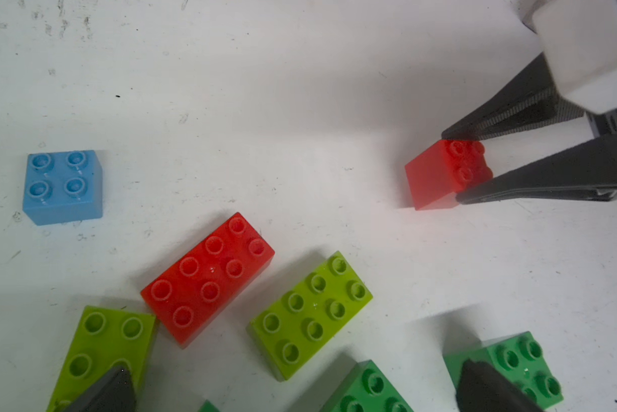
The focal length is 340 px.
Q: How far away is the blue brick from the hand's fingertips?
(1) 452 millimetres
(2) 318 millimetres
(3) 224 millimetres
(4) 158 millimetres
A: 4
